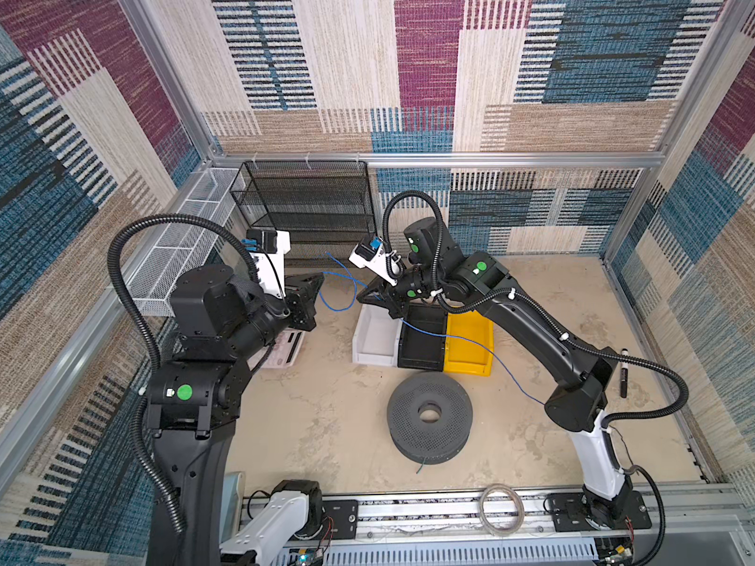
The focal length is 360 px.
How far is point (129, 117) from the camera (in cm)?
70.5
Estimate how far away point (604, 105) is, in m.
0.896
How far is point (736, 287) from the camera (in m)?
0.764
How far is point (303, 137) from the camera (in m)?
0.931
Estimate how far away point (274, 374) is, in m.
0.963
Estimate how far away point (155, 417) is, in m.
0.357
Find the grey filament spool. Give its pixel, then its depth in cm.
(418, 440), 78.4 cm
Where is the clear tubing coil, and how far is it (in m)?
(494, 531), 0.708 m
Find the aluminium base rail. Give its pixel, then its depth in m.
(492, 529), 0.712 m
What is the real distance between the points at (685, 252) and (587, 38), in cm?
56.6
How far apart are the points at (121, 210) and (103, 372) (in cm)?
30.2
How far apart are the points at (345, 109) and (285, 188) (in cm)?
30.9
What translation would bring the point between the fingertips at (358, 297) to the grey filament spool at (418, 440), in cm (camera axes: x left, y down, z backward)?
-11.5, 31.4, -8.6
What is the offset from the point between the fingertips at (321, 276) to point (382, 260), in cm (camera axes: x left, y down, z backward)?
-9.8, -2.8, -2.3
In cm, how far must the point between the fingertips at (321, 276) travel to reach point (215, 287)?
21.3
